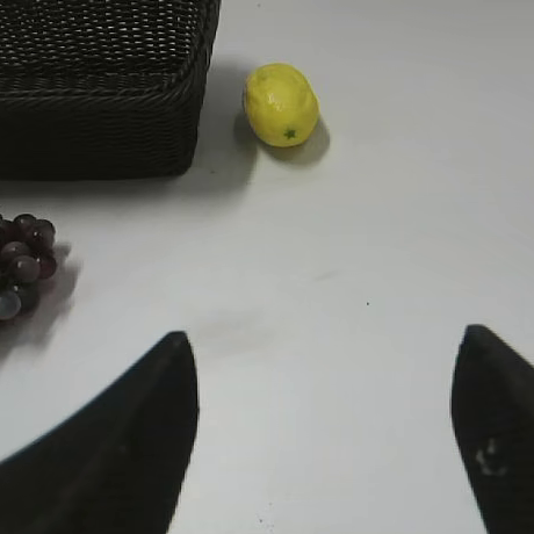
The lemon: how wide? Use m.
0.061 m
